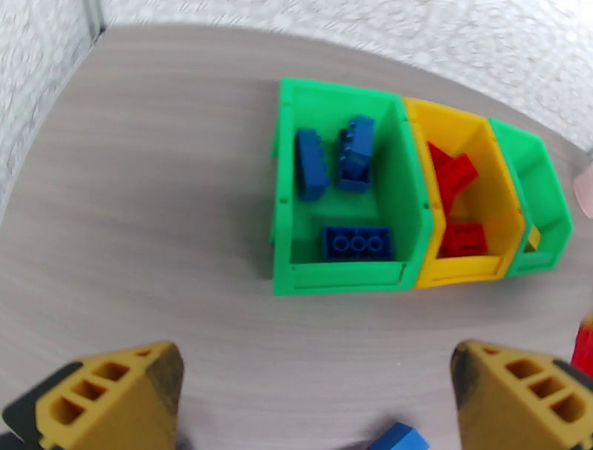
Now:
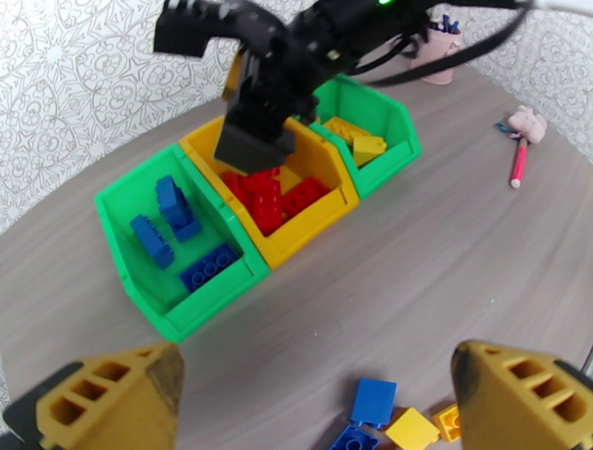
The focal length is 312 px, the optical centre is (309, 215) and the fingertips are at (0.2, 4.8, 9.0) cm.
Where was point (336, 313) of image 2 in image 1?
[425, 356]
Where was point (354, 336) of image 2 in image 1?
[423, 385]
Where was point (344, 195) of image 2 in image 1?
[499, 266]
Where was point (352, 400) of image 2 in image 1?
[381, 435]
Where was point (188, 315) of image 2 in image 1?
[315, 279]
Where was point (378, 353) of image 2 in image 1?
[429, 409]
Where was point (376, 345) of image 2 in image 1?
[432, 402]
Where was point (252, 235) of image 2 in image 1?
[429, 251]
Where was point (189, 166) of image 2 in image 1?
[408, 134]
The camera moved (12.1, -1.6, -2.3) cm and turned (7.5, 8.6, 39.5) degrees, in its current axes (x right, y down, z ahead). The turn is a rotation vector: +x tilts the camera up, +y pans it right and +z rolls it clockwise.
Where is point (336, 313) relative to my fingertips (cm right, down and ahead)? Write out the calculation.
Match in image 1: (425, 356)
Lens distortion: too large to triangulate
Depth ~ 29.1 cm
Right of the camera ~ 2.7 cm
Down from the camera ~ 9.5 cm
Offset = (right, down, depth) - fingertips = (2.7, 9.5, 29.1) - (0.2, 4.8, 9.0) = (2.5, 4.7, 20.1) cm
Would closing now pinch that exact spot? no
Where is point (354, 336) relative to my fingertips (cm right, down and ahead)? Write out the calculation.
Match in image 1: (423, 385)
Lens distortion: too large to triangulate
Depth ~ 27.6 cm
Right of the camera ~ 4.3 cm
Down from the camera ~ 11.4 cm
Offset = (right, down, depth) - fingertips = (4.3, 11.4, 27.6) - (0.2, 4.8, 9.0) = (4.1, 6.6, 18.6) cm
Would closing now pinch that exact spot? no
